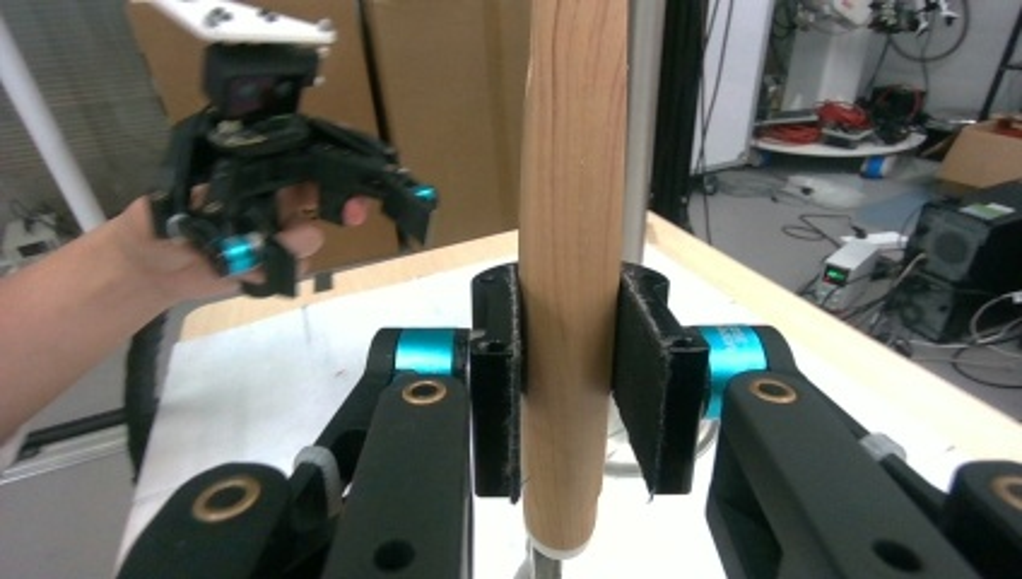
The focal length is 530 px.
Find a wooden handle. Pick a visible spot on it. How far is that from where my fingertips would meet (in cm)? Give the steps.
Where the fingertips would meet: pixel (552, 319), depth ~ 11.2 cm
Wooden handle: pixel (577, 92), depth ~ 7.9 cm
Ahead = object depth - fingertip depth = 7.9 - 11.2 = -3.3 cm
Right of the fingertips ~ 0.1 cm
Down from the fingertips ~ -3.6 cm
Total distance = sqrt(ahead**2 + right**2 + down**2) = sqrt((-3.3)**2 + 0.1**2 + (-3.6)**2) = 4.9 cm
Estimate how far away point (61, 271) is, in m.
0.310
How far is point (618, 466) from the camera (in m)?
0.341
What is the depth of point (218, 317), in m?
0.556
